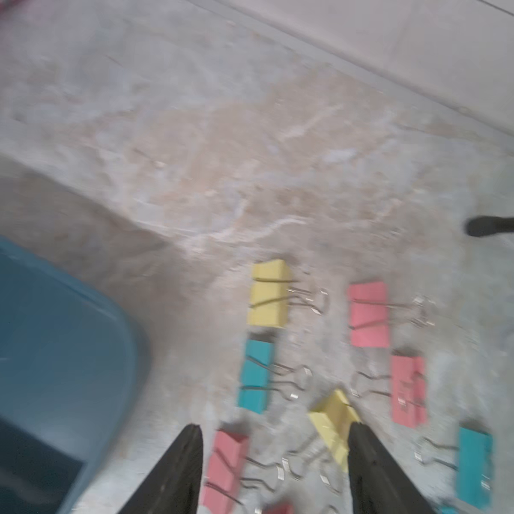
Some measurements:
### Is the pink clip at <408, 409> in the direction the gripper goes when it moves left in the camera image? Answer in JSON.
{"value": "no"}

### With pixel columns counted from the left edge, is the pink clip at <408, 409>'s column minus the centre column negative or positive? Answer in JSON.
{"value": "positive"}

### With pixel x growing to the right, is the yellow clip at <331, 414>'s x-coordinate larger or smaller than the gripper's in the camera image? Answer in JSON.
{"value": "larger"}

